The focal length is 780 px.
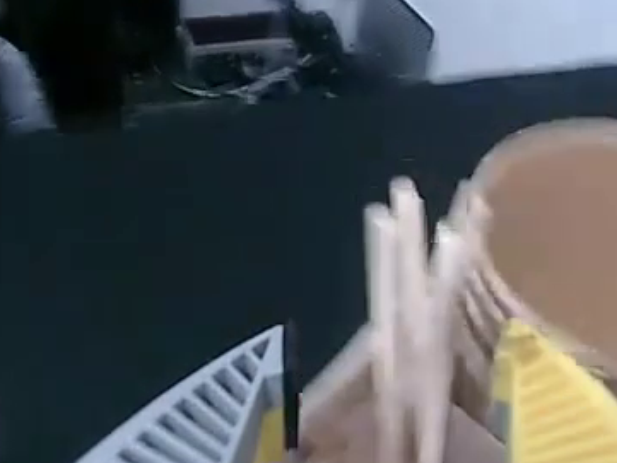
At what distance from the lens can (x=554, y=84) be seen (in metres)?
0.56

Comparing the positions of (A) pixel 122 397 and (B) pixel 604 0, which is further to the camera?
(B) pixel 604 0

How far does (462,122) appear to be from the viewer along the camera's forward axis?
52.0 centimetres

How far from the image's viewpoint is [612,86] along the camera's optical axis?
566mm

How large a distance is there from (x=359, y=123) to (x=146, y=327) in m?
0.21

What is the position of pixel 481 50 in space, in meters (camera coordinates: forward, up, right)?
(1.074, 0.254, 0.242)

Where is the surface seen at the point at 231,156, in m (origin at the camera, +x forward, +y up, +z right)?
(0.475, 0.046, -0.047)

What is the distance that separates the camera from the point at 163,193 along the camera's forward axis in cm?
44.6

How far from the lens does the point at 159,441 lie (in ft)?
0.33

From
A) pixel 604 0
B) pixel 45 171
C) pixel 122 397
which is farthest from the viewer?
pixel 604 0

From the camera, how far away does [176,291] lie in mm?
397

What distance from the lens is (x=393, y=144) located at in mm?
497

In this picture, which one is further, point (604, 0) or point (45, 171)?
point (604, 0)

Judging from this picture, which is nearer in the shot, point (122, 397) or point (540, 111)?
point (122, 397)

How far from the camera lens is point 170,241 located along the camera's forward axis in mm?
421

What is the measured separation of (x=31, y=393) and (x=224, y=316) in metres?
0.09

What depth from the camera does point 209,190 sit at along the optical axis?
452 millimetres

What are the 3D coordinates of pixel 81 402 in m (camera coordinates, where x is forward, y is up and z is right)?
(0.348, -0.075, -0.099)

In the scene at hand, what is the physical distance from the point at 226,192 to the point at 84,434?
16.5 cm

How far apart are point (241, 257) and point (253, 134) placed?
10.6 centimetres

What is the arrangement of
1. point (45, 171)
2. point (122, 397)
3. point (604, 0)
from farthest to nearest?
point (604, 0), point (45, 171), point (122, 397)

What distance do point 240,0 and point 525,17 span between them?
0.74m
